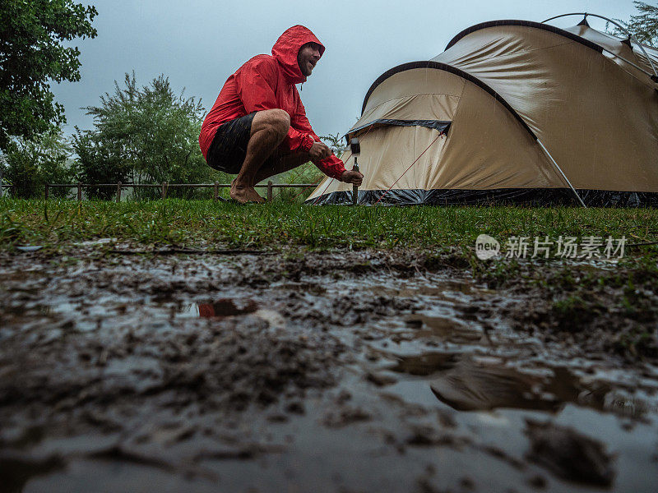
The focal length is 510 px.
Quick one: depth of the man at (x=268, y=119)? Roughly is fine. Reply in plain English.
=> Close to 2.6 metres.
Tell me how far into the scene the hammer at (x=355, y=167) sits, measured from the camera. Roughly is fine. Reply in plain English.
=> 3.1 metres.
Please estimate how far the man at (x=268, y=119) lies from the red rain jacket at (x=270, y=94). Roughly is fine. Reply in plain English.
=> It's about 0.2 metres.
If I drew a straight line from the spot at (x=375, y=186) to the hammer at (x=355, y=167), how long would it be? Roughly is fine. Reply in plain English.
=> Somewhere around 1.0 metres.
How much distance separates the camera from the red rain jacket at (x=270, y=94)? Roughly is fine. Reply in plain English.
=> Somewhere near 2.7 metres.
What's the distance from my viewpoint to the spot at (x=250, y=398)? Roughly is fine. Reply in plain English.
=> It's about 0.9 metres away.
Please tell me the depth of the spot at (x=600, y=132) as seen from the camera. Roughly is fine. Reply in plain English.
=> Around 3.8 metres.
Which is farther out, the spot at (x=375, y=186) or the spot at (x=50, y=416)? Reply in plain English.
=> Farther: the spot at (x=375, y=186)
